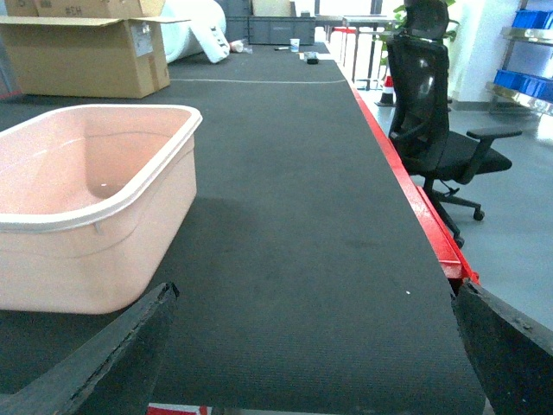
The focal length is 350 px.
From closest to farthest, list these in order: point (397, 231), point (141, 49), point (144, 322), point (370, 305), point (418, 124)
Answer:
point (144, 322)
point (370, 305)
point (397, 231)
point (141, 49)
point (418, 124)

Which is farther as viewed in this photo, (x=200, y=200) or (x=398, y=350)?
(x=200, y=200)

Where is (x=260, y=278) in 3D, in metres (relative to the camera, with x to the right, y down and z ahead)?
(-0.026, 0.078, 0.426)

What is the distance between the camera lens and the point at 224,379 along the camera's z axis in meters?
0.329

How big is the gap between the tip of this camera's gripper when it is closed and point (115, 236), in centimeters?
26.1

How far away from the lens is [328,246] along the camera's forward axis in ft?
1.575

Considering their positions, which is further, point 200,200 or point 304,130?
point 304,130

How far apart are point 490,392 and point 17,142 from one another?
558mm

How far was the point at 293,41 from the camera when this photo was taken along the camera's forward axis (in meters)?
2.496

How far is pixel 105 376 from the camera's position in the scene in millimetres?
71

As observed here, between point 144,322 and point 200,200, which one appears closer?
point 144,322

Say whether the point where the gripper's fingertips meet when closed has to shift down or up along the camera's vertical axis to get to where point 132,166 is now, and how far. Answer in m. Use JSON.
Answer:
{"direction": "up", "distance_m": 0.103}

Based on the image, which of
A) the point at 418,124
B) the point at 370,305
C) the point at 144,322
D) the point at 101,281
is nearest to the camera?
the point at 144,322

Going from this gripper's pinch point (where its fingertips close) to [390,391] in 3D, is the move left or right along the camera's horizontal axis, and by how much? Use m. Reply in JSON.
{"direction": "right", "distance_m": 0.092}

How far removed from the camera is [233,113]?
1.059 m

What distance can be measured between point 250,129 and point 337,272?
60.0 cm

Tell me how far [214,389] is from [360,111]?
3.124 feet

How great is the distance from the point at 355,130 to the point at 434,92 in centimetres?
77.3

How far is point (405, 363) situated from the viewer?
1.092 feet

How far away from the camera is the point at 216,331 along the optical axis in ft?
1.187

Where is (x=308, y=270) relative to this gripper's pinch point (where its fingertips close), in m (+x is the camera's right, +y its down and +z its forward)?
(0.025, 0.047, 0.337)

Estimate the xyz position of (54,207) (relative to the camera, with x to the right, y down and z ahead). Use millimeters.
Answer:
(-333, -11, 505)

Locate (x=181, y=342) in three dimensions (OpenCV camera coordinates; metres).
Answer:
(-0.101, 0.130, 0.351)

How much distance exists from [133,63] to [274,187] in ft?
2.718

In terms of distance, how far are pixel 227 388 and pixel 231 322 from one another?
0.067 meters

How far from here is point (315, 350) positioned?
1.128 ft

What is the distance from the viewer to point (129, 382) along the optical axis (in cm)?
8.0
